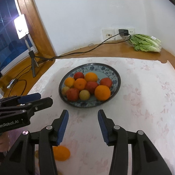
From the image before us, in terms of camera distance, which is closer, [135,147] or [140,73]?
[135,147]

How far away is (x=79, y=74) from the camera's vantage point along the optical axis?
0.237 metres

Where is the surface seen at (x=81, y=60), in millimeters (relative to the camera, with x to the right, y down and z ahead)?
(-27, -126, 371)

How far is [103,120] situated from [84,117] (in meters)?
0.098

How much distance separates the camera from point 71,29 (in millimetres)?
406

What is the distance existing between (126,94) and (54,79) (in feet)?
0.831

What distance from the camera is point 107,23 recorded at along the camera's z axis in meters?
0.403

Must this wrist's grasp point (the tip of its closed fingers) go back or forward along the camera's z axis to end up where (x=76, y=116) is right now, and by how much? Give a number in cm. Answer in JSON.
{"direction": "forward", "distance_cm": 5.4}

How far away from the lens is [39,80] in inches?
12.98

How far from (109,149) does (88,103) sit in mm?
112

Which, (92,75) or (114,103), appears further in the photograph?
(92,75)

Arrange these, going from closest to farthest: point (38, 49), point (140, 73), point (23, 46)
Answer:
point (140, 73), point (38, 49), point (23, 46)

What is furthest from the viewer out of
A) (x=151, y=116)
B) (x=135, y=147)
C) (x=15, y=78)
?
(x=15, y=78)

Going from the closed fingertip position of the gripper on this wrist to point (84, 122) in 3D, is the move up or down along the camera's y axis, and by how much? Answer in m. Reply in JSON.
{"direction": "down", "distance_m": 0.035}

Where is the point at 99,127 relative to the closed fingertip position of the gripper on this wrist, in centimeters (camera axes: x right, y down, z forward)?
(3.0, 4.0, 2.6)

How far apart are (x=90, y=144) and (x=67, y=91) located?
12.8cm

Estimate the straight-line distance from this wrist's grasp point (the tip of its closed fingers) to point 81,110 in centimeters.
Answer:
6.5

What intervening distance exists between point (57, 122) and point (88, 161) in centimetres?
10.7

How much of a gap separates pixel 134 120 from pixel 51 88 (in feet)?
0.869

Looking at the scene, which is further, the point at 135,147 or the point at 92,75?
the point at 92,75

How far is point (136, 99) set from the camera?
17.7 centimetres

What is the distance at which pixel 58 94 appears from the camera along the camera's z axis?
24.5 centimetres

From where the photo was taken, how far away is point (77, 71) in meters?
0.286

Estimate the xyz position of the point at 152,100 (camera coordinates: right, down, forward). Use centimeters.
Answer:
(16.5, 3.0, 15.9)

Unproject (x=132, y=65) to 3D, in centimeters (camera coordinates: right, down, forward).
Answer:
(16.6, -8.4, 26.9)

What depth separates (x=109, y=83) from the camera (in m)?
0.193

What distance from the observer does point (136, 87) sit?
0.656 feet
